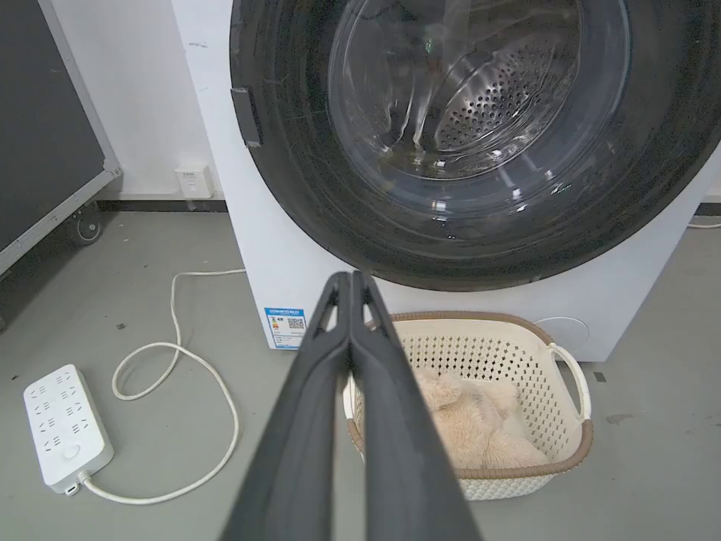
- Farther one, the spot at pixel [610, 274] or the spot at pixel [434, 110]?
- the spot at pixel [610, 274]
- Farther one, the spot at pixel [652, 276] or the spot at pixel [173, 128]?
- the spot at pixel [173, 128]
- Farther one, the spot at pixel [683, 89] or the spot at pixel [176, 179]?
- the spot at pixel [176, 179]
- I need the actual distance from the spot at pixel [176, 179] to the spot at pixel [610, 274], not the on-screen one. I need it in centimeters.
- 112.6 cm
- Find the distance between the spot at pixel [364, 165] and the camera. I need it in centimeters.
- 46.4 cm
